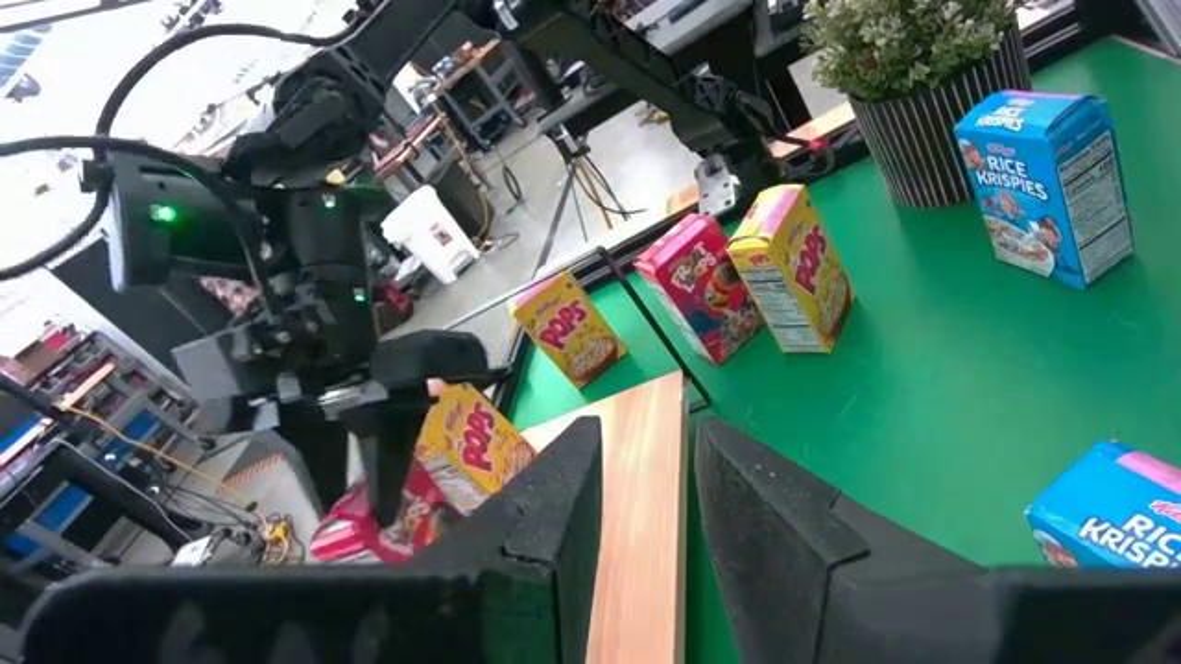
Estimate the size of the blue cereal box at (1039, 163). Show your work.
Physical size ≈ 12.9 cm
Opposite edges: (1027, 92), (1061, 281)
Size in the image = √((1061 - 1027)² + (281 - 92)²) = 192 px
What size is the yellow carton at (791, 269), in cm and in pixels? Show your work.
Physical size ≈ 13.7 cm
Opposite edges: (757, 201), (831, 349)
Size in the image = √((831 - 757)² + (349 - 201)²) = 165 px
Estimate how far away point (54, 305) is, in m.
4.524
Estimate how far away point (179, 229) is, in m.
0.309
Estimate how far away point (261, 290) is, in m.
0.336
